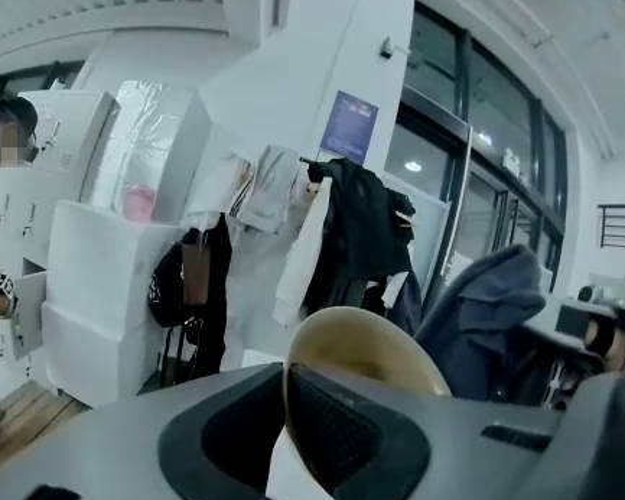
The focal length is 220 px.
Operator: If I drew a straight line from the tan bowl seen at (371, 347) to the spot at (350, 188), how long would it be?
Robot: 0.907 m
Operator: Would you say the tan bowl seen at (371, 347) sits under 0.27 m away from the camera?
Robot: yes
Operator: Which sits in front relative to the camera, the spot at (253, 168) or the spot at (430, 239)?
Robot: the spot at (253, 168)
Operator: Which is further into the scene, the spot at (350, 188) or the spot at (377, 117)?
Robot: the spot at (377, 117)
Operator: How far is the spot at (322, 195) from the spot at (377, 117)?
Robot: 0.865 m
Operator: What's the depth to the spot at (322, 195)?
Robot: 0.936 m
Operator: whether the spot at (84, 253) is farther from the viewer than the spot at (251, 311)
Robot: no
